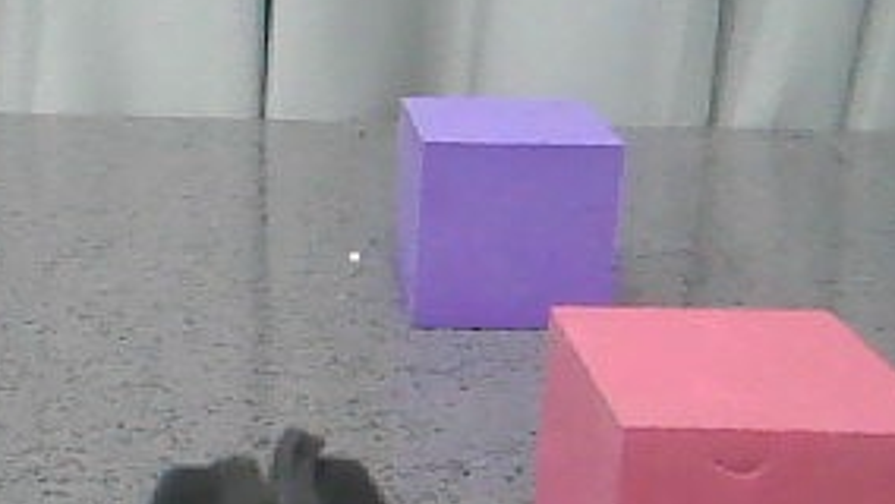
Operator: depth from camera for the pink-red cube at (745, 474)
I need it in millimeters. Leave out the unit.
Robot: 274
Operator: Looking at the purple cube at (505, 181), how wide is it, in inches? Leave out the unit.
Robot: 3
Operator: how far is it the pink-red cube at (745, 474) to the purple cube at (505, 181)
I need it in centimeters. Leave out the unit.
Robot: 20
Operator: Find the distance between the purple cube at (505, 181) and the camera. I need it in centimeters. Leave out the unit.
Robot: 46
